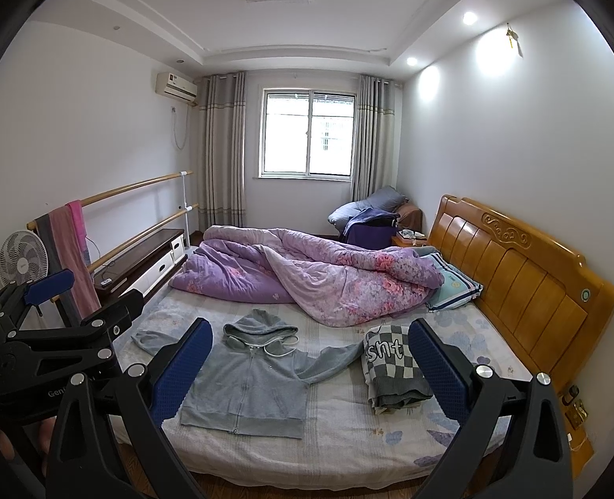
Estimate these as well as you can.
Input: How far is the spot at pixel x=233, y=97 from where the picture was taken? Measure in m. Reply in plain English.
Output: Close to 3.06 m.
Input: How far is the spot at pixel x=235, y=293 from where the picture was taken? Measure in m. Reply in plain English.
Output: Close to 1.32 m.
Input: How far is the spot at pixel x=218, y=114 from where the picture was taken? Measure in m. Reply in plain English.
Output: Close to 3.12 m.
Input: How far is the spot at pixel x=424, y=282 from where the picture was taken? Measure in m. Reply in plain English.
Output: Close to 1.27 m.
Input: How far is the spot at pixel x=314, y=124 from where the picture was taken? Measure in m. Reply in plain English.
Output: Close to 3.41 m.
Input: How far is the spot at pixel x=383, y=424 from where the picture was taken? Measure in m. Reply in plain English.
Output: Close to 0.65 m.
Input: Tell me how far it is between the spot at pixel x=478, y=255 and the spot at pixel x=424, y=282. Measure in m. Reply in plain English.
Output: Somewhere around 0.54 m.
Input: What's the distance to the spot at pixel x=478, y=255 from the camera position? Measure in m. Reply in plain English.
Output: Around 1.37 m.
